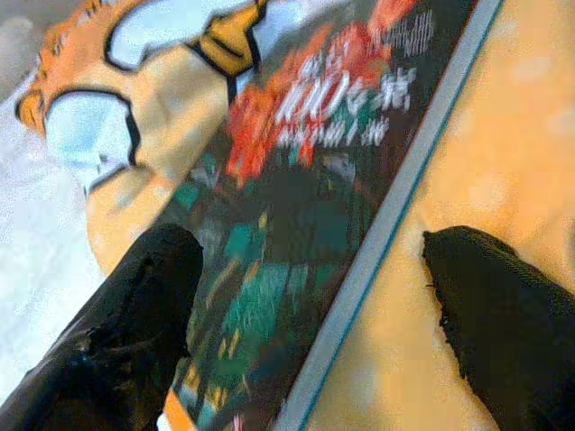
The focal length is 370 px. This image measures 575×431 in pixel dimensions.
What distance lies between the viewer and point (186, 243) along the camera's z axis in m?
0.091

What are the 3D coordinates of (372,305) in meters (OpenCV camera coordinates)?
(0.026, 0.027, 0.112)

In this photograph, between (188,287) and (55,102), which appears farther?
(55,102)

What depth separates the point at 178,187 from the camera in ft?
0.724

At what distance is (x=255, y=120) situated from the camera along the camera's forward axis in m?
0.205

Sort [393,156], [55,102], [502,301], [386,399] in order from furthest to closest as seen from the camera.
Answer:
[55,102], [393,156], [386,399], [502,301]

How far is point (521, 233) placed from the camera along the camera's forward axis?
0.099m

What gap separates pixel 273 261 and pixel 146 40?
0.229 m

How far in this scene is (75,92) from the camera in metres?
0.278

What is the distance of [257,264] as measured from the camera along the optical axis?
0.139m

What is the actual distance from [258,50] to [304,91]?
83 millimetres

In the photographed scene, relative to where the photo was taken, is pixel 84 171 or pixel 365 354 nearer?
pixel 365 354

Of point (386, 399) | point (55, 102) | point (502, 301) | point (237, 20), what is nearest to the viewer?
point (502, 301)

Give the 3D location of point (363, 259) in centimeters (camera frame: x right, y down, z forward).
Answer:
(2.3, 1.4, 11.4)

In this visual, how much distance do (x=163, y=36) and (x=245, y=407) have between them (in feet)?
0.872

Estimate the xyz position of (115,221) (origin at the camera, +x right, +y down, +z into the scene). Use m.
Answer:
(-0.108, 0.004, 0.232)

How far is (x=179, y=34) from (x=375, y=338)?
261 millimetres

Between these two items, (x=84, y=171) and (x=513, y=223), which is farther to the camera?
(x=84, y=171)

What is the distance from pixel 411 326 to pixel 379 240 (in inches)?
1.07

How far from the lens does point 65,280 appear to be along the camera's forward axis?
0.938 feet

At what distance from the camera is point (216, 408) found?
4.56 inches

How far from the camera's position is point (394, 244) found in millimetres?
117

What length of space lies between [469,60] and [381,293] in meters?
0.087
